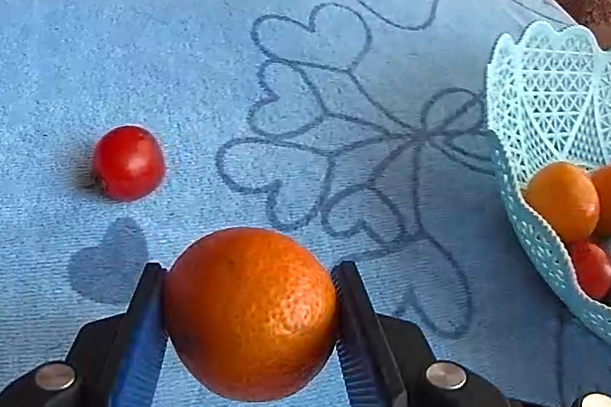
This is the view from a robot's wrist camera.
Q: To fix the centring error on the red fruit seen at column 129, row 162, should the camera be rotated right or left?
[1] right [2] left
A: 2
Q: Suppose the image is cut down the middle and the two halves trade places. Would the red fruit seen at column 129, row 162 then sit in the left-hand half?
[1] yes [2] no
A: 2
Q: If the camera may only move in a straight line, which of the red fruit seen at column 129, row 162 or the orange seen at column 247, row 297 is the longer trip to bump?
[1] the orange [2] the red fruit
A: 2
Q: Under the convention that brightness falls off with distance from the lens in a depth image, which object shows up more brightly, the red fruit seen at column 129, row 162 or the orange seen at column 247, row 297?
[1] the orange [2] the red fruit
A: 1
